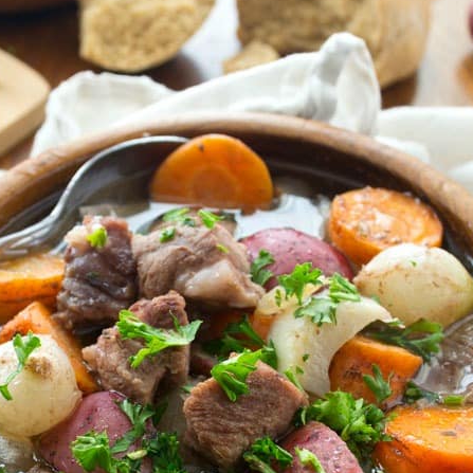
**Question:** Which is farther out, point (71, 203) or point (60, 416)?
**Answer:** point (71, 203)

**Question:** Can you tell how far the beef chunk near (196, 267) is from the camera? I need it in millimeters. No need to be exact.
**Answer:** 411 millimetres

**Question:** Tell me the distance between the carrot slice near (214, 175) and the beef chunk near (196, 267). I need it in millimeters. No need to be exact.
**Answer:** 62 millimetres

